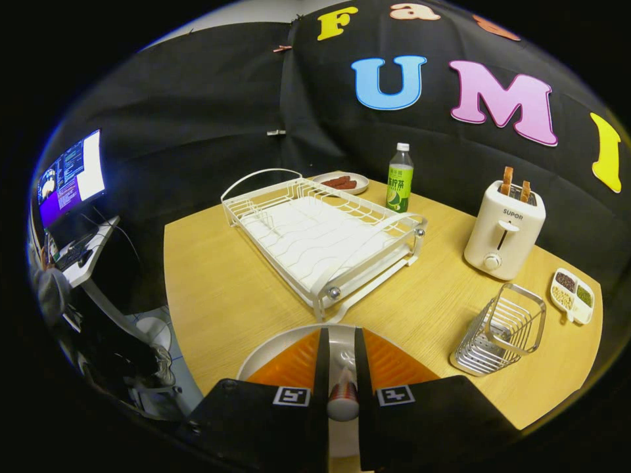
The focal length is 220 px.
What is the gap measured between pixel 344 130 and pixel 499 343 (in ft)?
3.03

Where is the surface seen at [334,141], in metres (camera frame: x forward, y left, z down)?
(0.865, -0.072, -0.483)

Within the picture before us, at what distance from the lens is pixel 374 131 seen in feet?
2.28

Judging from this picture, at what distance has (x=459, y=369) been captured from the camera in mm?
161

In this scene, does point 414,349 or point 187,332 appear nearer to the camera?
point 414,349

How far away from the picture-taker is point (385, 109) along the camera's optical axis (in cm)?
60.8

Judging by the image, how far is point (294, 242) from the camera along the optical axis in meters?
0.41

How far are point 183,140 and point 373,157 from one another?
2.684 ft

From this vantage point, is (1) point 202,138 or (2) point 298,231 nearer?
(2) point 298,231

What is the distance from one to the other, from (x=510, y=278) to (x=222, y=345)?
0.48 meters

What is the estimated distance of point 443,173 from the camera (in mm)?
576

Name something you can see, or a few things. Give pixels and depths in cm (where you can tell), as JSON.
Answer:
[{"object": "white toaster", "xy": [505, 230], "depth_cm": 23.4}, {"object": "monitor", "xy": [71, 177]}, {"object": "wooden table", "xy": [227, 295], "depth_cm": 30.9}, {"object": "white wire dish rack", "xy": [322, 237]}, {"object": "green-labelled bottle", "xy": [399, 178], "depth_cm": 44.2}, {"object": "white plate", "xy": [265, 353], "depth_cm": 18.3}]

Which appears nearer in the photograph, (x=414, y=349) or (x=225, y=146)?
(x=414, y=349)

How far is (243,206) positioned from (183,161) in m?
0.54

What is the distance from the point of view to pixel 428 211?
54.5 centimetres

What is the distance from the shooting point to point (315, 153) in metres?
0.98

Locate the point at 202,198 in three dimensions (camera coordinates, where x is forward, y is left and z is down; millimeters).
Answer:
(909, 543, -211)

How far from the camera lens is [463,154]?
49.4 cm
